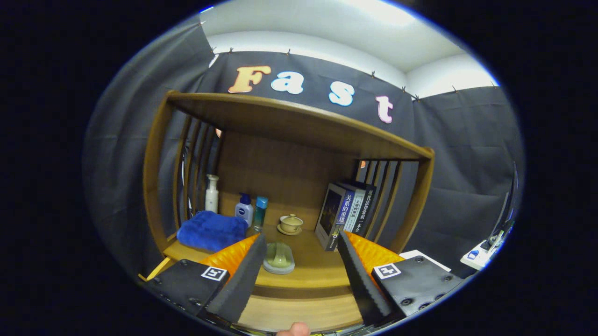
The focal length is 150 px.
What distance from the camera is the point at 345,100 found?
1085mm

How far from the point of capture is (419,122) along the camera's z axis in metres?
1.122

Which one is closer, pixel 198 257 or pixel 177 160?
pixel 198 257

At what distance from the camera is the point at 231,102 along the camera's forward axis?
0.211 m

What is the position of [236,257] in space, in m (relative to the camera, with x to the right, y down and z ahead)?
(-0.052, 0.079, 0.089)

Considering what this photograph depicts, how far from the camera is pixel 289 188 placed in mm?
567

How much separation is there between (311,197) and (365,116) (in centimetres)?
95.4

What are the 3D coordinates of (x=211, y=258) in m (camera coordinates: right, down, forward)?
(-0.070, 0.077, 0.078)

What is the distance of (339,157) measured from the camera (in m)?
0.587

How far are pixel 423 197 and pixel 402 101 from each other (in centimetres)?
153.7

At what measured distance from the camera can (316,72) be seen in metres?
1.049

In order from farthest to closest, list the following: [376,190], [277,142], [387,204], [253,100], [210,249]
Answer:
[277,142] > [376,190] > [387,204] > [210,249] > [253,100]

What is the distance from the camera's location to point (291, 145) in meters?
0.561

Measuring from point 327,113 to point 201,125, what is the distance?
378 mm

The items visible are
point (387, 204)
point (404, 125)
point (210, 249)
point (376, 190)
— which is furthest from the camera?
point (404, 125)

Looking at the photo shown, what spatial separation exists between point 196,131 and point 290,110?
0.293 metres

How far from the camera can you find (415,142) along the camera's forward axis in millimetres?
1152

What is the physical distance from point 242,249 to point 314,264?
331 mm

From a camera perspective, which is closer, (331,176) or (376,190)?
(376,190)

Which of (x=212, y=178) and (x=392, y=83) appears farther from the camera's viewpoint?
(x=392, y=83)

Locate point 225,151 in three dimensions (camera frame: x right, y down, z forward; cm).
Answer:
(-30.3, -8.1, 52.7)

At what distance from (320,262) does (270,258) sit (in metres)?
0.157

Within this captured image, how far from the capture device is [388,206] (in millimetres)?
351
